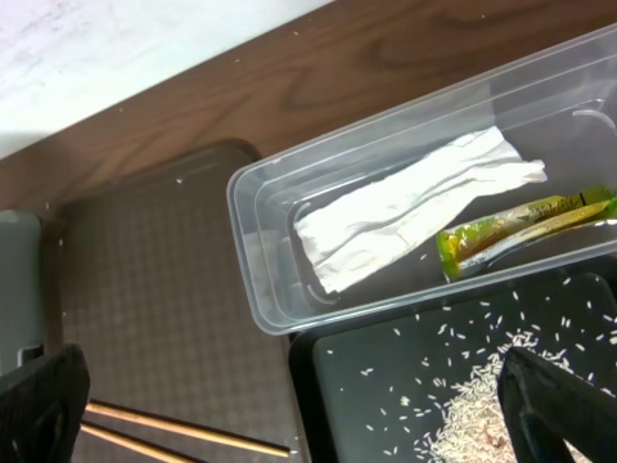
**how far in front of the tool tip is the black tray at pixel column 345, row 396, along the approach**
8.1 in

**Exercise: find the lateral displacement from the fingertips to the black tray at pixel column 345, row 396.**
2.0 in right

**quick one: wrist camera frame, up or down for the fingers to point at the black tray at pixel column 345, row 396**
Down

